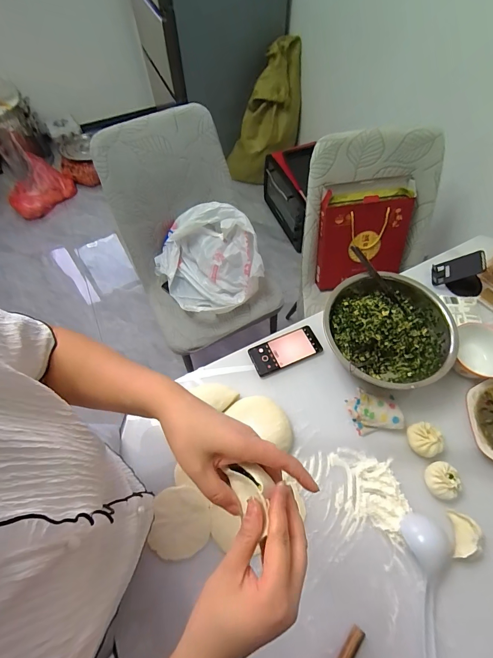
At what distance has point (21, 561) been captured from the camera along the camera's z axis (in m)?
0.21

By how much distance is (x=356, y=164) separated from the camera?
0.96 metres

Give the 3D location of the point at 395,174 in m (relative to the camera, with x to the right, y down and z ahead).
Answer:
(0.455, -0.470, 0.993)

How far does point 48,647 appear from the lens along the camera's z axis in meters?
0.22

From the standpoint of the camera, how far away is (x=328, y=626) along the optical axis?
0.54m

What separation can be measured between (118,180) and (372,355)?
0.93 meters

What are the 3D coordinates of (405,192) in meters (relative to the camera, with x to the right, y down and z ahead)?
(0.495, -0.423, 1.014)

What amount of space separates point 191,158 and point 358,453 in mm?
989

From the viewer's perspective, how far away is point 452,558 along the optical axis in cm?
56.9

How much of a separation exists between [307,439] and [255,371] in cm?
18.0

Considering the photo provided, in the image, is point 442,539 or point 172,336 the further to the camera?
point 172,336

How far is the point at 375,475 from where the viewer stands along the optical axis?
63.5 centimetres

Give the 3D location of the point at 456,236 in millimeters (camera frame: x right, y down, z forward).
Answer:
(832, -367, 1289)

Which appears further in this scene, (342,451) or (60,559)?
(342,451)

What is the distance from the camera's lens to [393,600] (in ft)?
1.80

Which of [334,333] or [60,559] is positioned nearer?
[60,559]

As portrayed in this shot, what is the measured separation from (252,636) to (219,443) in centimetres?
14.0

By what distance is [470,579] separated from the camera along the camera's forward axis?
58.5 centimetres

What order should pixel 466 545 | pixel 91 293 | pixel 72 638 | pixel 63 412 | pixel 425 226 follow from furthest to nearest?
pixel 91 293 → pixel 425 226 → pixel 466 545 → pixel 63 412 → pixel 72 638

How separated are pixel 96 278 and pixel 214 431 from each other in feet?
5.89

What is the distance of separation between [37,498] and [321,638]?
549mm

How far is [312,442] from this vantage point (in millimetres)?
658

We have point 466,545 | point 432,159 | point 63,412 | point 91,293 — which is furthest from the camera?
point 91,293
